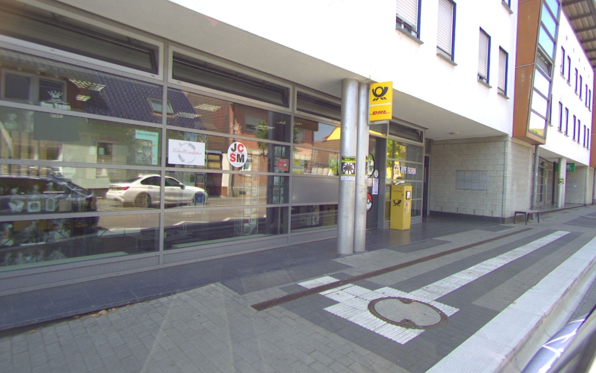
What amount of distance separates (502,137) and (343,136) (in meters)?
8.67

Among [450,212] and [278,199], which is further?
[450,212]

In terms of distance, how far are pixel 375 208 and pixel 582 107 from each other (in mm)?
20755

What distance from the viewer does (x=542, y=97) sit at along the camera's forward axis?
13285mm

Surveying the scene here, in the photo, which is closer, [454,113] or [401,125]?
[454,113]

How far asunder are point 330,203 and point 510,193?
8.04m

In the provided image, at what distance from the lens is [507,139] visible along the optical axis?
37.9 feet

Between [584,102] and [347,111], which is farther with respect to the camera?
[584,102]

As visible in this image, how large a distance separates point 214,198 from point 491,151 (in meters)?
9.84

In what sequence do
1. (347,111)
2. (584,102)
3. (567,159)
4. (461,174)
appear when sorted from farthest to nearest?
(584,102) > (567,159) > (461,174) > (347,111)

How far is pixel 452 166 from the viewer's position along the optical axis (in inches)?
509

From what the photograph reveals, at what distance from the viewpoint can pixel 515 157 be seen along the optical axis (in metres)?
11.9

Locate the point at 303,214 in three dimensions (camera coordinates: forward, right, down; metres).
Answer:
(7.77, 0.12, 0.64)

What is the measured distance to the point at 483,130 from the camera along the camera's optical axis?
443 inches

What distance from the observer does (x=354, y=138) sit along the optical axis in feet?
19.1

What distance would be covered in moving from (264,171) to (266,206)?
59 cm

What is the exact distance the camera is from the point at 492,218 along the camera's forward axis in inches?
467

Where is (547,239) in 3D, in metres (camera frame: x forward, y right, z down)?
(8.14, 6.10, 1.25)

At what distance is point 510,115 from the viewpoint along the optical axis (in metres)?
11.4

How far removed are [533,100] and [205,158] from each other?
1164 centimetres

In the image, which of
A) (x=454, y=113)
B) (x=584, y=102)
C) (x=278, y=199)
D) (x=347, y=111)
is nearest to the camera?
(x=347, y=111)

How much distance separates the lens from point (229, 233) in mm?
7090

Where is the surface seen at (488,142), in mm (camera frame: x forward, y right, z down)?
(11979, 6903, -1532)
